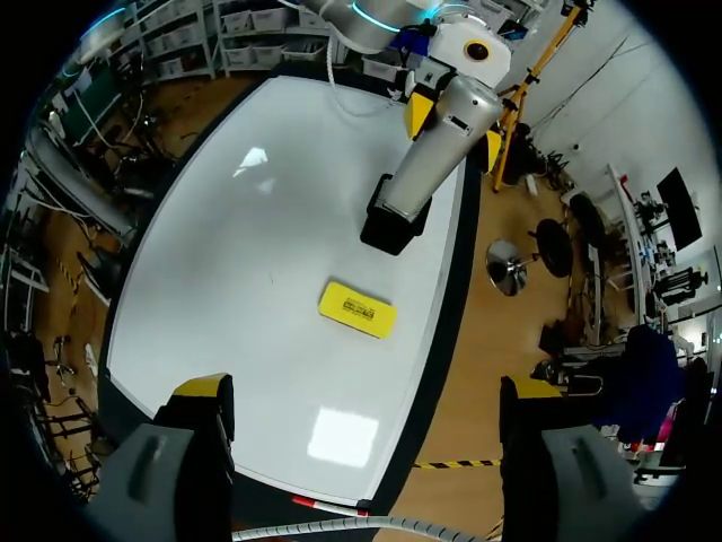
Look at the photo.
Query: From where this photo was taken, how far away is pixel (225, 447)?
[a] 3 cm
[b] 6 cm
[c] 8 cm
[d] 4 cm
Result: b
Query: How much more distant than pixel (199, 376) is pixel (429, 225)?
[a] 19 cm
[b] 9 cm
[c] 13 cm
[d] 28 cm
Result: c
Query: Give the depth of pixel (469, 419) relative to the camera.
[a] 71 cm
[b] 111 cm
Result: b
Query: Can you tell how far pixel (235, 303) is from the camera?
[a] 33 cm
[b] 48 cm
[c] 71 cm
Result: a
